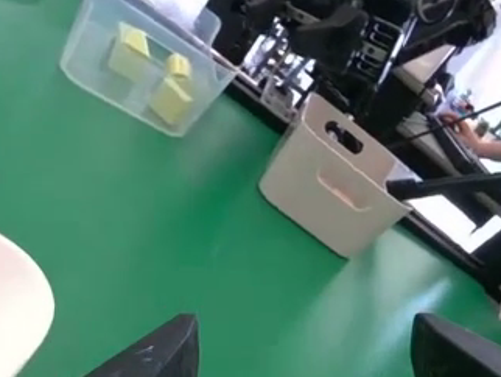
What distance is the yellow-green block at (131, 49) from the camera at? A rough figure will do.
41 cm
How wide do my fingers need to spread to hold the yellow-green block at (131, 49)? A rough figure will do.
3 cm
